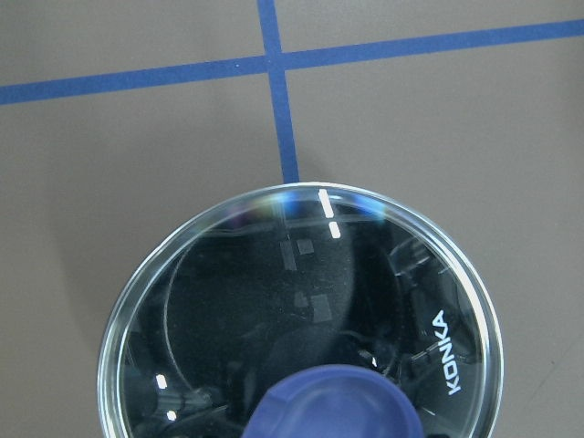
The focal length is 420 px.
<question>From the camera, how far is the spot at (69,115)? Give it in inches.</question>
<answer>9.6 in.</answer>
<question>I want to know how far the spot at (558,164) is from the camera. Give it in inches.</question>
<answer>11.0 in.</answer>
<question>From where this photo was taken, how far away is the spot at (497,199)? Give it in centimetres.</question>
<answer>27.7 cm.</answer>
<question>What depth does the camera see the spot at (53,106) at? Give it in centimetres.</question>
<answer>24.2 cm.</answer>
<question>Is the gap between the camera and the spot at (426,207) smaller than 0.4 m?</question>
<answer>Yes.</answer>
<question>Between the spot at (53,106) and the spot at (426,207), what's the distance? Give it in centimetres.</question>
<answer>23.2 cm.</answer>
